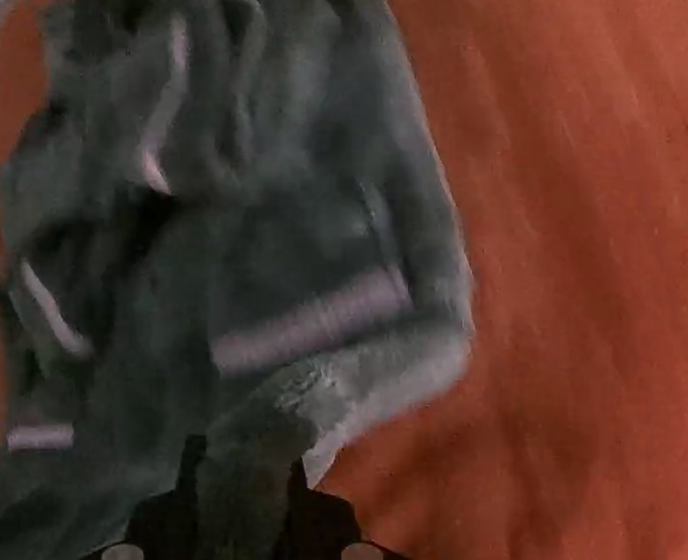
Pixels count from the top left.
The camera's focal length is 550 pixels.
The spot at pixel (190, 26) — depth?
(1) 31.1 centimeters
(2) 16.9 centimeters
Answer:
(1)
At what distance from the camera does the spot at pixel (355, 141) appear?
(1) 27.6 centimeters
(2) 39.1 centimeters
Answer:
(1)
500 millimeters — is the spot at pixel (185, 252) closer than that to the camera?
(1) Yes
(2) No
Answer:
(1)
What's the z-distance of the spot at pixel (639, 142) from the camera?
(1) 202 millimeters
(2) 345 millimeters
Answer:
(1)
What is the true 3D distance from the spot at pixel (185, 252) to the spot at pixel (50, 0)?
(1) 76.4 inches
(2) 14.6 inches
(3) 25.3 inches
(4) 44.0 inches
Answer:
(3)
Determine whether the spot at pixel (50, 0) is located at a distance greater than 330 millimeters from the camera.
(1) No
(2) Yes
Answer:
(2)
